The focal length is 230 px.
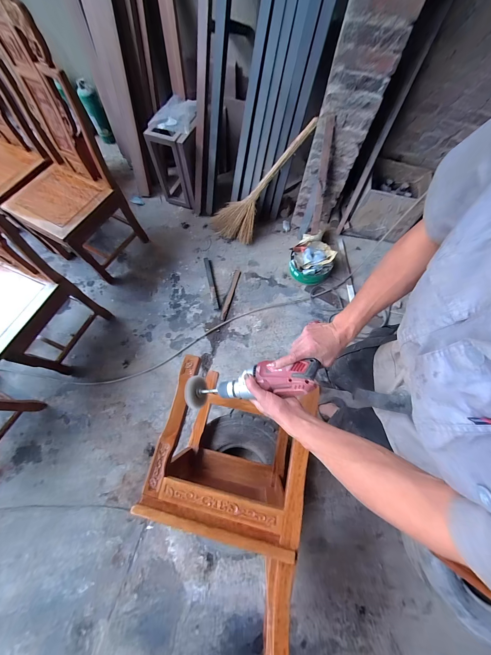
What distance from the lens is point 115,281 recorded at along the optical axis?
1425 millimetres

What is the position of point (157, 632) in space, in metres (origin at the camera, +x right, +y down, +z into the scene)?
(-0.343, 1.187, 0.883)

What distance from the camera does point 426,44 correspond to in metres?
0.913

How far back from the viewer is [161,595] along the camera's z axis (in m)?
0.922

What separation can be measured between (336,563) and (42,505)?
1.319 meters

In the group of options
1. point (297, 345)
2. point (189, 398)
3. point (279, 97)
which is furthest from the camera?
point (279, 97)

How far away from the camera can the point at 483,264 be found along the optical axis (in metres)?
0.215

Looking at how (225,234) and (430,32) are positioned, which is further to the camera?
(225,234)

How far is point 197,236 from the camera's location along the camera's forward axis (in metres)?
1.568

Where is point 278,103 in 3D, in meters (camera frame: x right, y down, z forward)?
(0.166, -1.125, 1.142)

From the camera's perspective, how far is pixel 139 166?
152.8 centimetres

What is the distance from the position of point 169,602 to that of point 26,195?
193.2cm

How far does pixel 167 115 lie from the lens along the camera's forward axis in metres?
1.267

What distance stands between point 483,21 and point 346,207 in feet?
2.440

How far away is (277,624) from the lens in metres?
0.499

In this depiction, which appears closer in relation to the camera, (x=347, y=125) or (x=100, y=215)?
(x=347, y=125)

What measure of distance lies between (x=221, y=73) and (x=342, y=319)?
1554mm

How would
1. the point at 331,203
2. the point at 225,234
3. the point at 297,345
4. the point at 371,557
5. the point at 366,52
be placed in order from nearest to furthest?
1. the point at 297,345
2. the point at 366,52
3. the point at 371,557
4. the point at 331,203
5. the point at 225,234

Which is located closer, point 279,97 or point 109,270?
point 279,97

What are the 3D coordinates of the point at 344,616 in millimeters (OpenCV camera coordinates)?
(388, 1134, 892)

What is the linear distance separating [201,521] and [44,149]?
180.4 cm

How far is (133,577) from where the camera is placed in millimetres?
950

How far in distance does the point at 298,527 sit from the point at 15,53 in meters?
1.784
